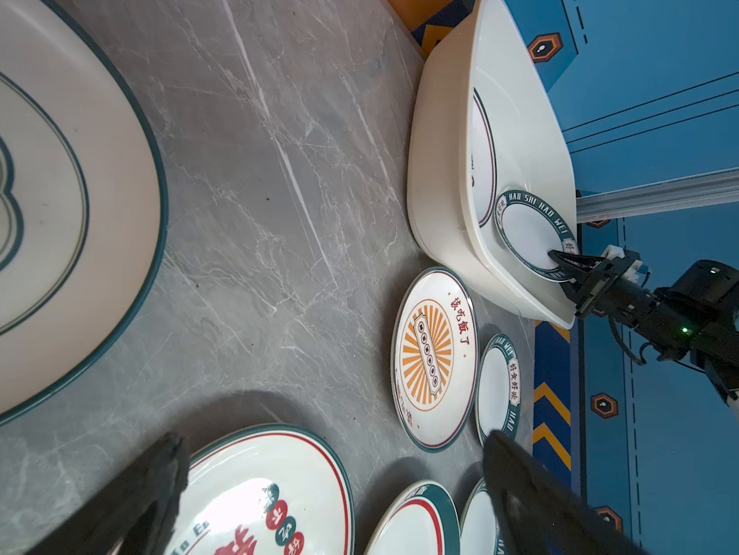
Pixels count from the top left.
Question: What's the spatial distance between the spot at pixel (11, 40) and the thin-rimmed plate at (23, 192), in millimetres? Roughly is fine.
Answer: Straight line: 68 millimetres.

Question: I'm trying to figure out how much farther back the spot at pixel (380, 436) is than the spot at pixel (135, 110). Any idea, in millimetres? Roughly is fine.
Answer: 176 millimetres.

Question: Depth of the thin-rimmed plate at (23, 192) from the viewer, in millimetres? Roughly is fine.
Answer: It's roughly 133 millimetres from the lens.

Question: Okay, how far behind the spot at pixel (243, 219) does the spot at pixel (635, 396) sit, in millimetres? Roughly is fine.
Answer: That's about 460 millimetres.

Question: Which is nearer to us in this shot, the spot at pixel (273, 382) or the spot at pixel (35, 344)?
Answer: Should be the spot at pixel (35, 344).

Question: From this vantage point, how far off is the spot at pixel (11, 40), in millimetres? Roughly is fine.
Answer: The spot at pixel (11, 40) sits about 129 millimetres away.

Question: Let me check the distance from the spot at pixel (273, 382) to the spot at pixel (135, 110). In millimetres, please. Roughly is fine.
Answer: Around 188 millimetres, point to point.

